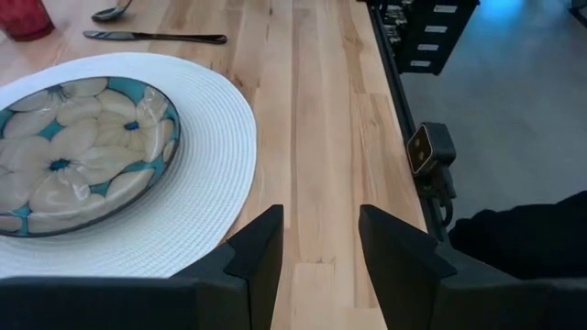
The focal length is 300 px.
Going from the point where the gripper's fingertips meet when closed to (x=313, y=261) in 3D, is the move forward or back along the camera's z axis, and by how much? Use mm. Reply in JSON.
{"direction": "forward", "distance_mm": 171}

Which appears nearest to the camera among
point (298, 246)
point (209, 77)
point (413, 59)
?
point (298, 246)

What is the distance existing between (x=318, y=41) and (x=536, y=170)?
3.994 feet

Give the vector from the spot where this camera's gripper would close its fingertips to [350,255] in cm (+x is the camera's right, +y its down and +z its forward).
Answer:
(4.3, 6.6, 17.7)

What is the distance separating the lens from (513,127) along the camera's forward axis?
1.346 meters

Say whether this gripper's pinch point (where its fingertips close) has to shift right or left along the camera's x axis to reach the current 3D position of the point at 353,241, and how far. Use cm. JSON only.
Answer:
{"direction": "right", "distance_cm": 4.7}

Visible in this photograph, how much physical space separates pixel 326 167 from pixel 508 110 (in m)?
1.480

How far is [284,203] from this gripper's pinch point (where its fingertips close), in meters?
0.207

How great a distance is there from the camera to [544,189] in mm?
1162

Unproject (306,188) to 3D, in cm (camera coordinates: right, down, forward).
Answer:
(1.2, 2.3, 32.7)

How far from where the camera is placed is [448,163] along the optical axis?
301mm

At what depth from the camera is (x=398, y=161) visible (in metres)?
0.353

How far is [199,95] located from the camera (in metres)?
0.397

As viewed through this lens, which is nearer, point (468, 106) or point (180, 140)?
point (180, 140)

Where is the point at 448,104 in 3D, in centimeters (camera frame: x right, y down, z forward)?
(73.0, -30.0, 141.7)

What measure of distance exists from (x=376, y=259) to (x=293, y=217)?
0.717ft

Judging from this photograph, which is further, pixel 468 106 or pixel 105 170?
pixel 468 106

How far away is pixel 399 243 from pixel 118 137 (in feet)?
1.169

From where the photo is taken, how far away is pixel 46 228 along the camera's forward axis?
0.262 meters

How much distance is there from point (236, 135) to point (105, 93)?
175 mm

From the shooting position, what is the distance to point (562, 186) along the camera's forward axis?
3.841 feet

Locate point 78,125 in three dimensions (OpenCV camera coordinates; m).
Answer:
(-0.258, -0.050, 0.349)

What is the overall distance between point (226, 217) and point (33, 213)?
0.182m

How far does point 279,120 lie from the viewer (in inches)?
15.05

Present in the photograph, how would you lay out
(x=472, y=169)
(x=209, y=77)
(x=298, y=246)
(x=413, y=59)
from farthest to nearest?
(x=472, y=169)
(x=413, y=59)
(x=209, y=77)
(x=298, y=246)

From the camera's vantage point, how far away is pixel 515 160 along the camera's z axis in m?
1.239

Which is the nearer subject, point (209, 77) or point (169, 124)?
point (169, 124)
